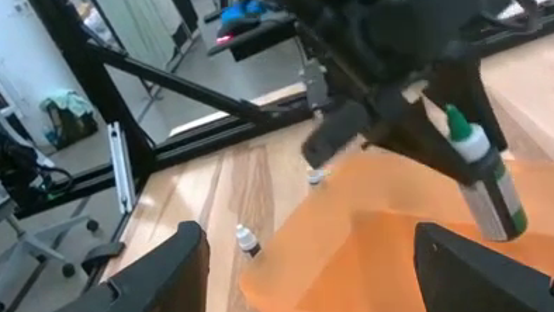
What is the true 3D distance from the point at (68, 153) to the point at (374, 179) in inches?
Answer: 148.9 inches.
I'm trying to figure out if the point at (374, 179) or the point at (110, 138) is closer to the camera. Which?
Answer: The point at (374, 179).
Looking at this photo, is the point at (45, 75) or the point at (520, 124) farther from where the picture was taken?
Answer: The point at (45, 75).
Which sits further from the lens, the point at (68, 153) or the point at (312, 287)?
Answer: The point at (68, 153).
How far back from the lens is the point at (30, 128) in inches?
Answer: 152.3 inches.
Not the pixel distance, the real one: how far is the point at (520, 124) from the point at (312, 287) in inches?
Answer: 11.7 inches.
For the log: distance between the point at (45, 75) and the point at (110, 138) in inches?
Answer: 147.6 inches.
